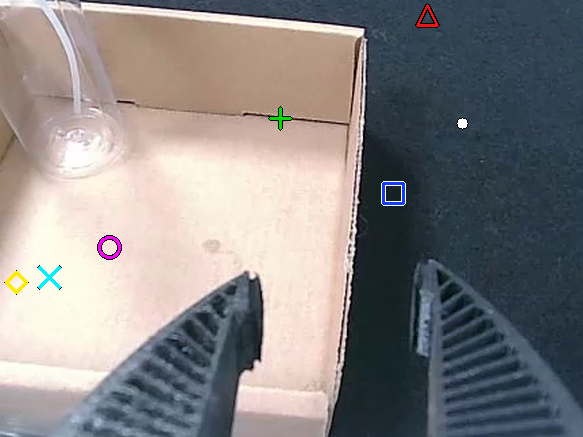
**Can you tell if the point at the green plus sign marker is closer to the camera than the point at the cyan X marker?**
No

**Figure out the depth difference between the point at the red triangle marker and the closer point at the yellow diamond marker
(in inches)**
3.1 in

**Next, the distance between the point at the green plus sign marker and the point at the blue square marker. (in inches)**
2.3 in

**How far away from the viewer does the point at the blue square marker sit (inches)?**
9.4 in

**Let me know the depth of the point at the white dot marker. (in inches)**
10.2 in

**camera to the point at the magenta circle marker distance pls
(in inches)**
9.0 in

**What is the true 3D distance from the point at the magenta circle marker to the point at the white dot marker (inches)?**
6.0 in

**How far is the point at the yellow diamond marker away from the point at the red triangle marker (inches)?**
8.7 in

